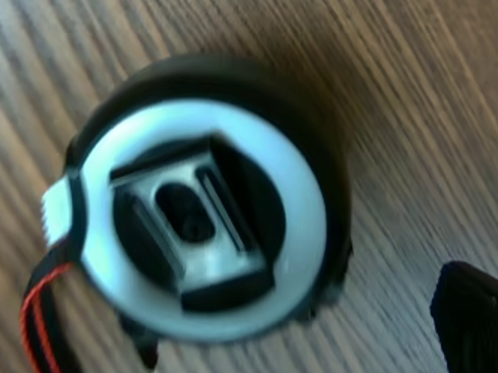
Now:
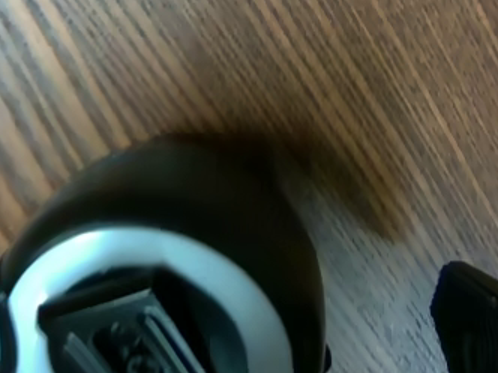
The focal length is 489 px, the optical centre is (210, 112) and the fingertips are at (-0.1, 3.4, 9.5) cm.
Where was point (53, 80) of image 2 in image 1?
[105, 3]
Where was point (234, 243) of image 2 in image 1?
[278, 116]
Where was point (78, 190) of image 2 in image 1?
[138, 81]
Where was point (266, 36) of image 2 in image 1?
out of view
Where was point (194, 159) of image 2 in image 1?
[234, 59]
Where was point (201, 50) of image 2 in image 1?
out of view
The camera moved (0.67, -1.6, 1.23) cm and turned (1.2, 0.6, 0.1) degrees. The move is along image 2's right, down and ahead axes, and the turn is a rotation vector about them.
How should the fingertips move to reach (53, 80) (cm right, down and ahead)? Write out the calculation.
In image 1: (105, 3)
Lens distortion: small
With the camera's turn undone = (105, 3) rotated by (-1.2, -0.6, -0.1) degrees = (100, 14)
Disparity in y = 14 - 80 = -66 px
Pixels from centre = 14 - 112 = -98 px
Depth = (focal length × move down - pixels from centre × move ahead) / disparity = (489 × (-1.6) - (-98) × 1.23) / (-66) = (-782.4 - (-120.54)) / (-66) = -661.86 / (-66) = 10.0 cm
Right of the camera = (x - centre x) × depth / focal length = (53 - 210) × 10.0 / 489 = -3.2 cm
Down from the camera = (y - centre y) × depth / focal length = (80 - 112) × 10.0 / 489 = -0.7 cm
From the fingertips = (right, down, depth) - fingertips = (-3.2, -0.7, 10.0) - (-0.1, 3.4, 9.5) = (-3.1, -4.1, 0.5) cm
Is that point where the fingertips would close? no
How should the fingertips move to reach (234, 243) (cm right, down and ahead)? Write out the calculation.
In image 1: (278, 116)
Lens distortion: small
With the camera's turn undone = (278, 116) rotated by (-1.2, -0.6, -0.1) degrees = (273, 126)
Disparity in y = 126 - 243 = -117 px
Pixels from centre = 126 - 112 = 14 px
Depth = (focal length × move down - pixels from centre × move ahead) / disparity = (489 × (-1.6) - 14 × 1.23) / (-117) = (-782.4 - 17.22) / (-117) = -799.62 / (-117) = 6.8 cm
Right of the camera = (x - centre x) × depth / focal length = (234 - 210) × 6.8 / 489 = 0.3 cm
Down from the camera = (y - centre y) × depth / focal length = (243 - 112) × 6.8 / 489 = 1.8 cm
From the fingertips = (right, down, depth) - fingertips = (0.3, 1.8, 6.8) - (-0.1, 3.4, 9.5) = (0.4, -1.6, -2.7) cm
Is that point where the fingertips would close? no
